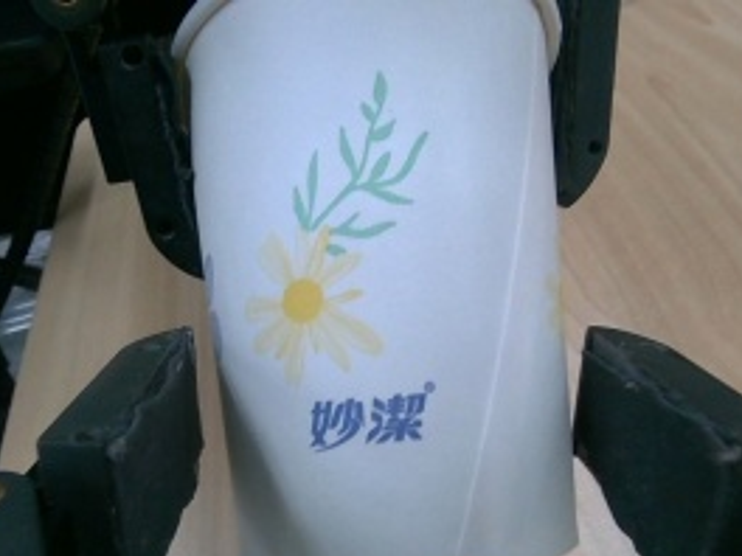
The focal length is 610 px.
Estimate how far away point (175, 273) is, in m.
0.311
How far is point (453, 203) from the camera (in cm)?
6.8
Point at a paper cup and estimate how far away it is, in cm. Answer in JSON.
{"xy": [372, 108], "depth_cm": 6.7}
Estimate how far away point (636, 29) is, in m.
0.363
